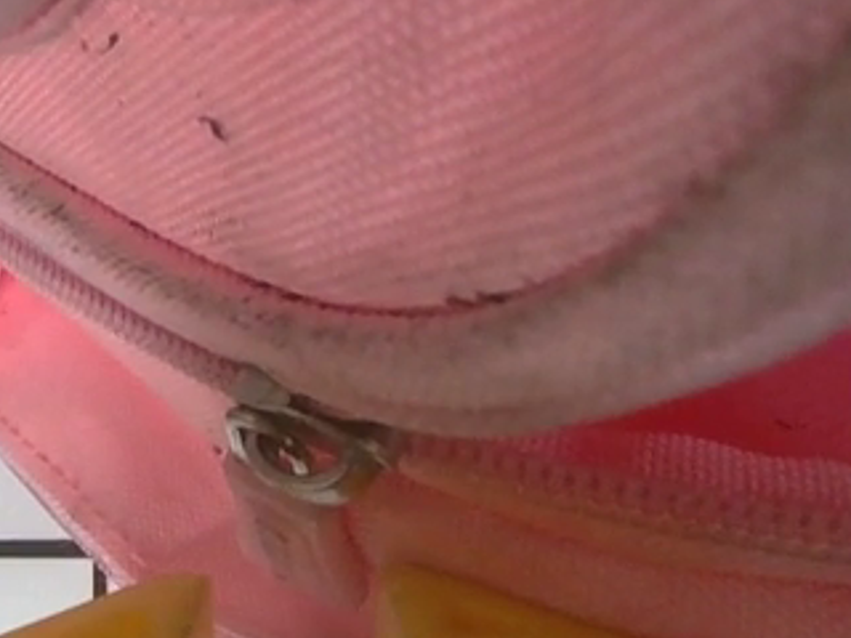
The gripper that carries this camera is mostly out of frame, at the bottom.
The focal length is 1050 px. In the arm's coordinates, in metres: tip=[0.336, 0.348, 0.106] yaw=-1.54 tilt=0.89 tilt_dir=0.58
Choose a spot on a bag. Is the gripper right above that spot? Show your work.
Bag: pixel (487, 123)
Spot straight below the gripper: (321, 623)
Offset right in the picture ≈ 0.032 m
Offset up in the picture ≈ 0.031 m
Picture right, in the arm's axes = (cos(yaw), sin(yaw)) = (cos(-1.54), sin(-1.54)) = (0.031, -1.000)
Picture up, in the arm's axes = (-sin(yaw), cos(yaw)) = (1.000, 0.031)
Move = offset right * picture right + offset up * picture up = 0.032 * (0.031, -1.000) + 0.031 * (1.000, 0.031) = (0.032, -0.031) m
Goal = tip + move = (0.336, 0.348) + (0.032, -0.031) = (0.368, 0.317) m
Length of the move = sqrt(0.032^2 + (-0.031)^2) = 0.045 m
Lined up (within 0.02 m)? 0.045 >= 0.02, so no
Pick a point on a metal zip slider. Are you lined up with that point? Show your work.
Metal zip slider: pixel (301, 453)
Spot straight below the gripper: (321, 623)
Offset right in the picture ≈ 0.008 m
Offset up in the picture ≈ 0.015 m
Picture right, in the arm's axes = (cos(yaw), sin(yaw)) = (cos(-1.54), sin(-1.54)) = (0.031, -1.000)
Picture up, in the arm's axes = (-sin(yaw), cos(yaw)) = (1.000, 0.031)
Move = offset right * picture right + offset up * picture up = 0.008 * (0.031, -1.000) + 0.015 * (1.000, 0.031) = (0.015, -0.008) m
Goal = tip + move = (0.336, 0.348) + (0.015, -0.008) = (0.351, 0.340) m
Length of the move = sqrt(0.015^2 + (-0.008)^2) = 0.017 m
Lined up (within 0.02 m)? 0.017 < 0.02, so yes
